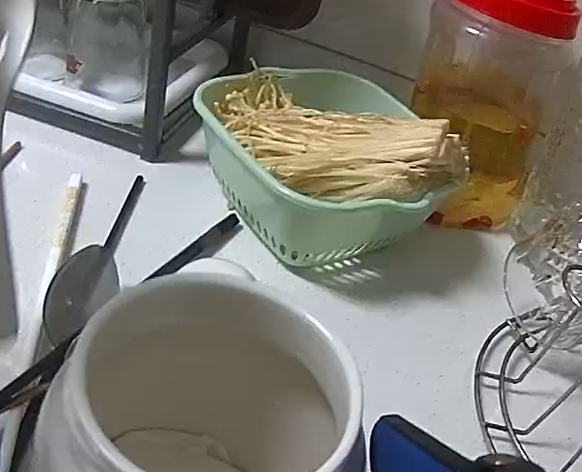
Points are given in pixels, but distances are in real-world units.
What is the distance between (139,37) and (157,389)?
0.325 metres

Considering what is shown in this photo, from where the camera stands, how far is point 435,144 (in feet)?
1.084

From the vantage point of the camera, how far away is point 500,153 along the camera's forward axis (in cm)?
42.6

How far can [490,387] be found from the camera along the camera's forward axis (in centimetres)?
33.1

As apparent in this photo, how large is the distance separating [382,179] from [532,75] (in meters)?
0.163

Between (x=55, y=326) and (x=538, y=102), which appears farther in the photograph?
(x=538, y=102)

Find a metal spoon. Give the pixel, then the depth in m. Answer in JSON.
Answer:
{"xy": [77, 287], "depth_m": 0.318}

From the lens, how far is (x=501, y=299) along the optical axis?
1.282ft

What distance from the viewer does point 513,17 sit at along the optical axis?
15.46 inches

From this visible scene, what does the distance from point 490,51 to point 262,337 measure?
308 mm

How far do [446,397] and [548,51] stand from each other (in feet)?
0.794

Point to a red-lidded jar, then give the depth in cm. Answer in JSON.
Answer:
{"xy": [495, 92], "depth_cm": 41.6}

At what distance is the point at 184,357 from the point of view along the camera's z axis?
17.9 cm

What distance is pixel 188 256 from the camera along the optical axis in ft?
1.169

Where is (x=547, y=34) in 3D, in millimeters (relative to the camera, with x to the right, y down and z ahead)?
(171, -131, 397)

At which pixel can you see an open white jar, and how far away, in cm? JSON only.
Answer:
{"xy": [201, 357], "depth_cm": 18.0}

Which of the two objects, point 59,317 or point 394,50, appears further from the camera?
point 394,50

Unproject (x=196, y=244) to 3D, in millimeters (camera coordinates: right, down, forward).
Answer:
(-52, 5, 364)

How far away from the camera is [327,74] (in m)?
0.428

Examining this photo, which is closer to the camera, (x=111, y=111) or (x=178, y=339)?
(x=178, y=339)
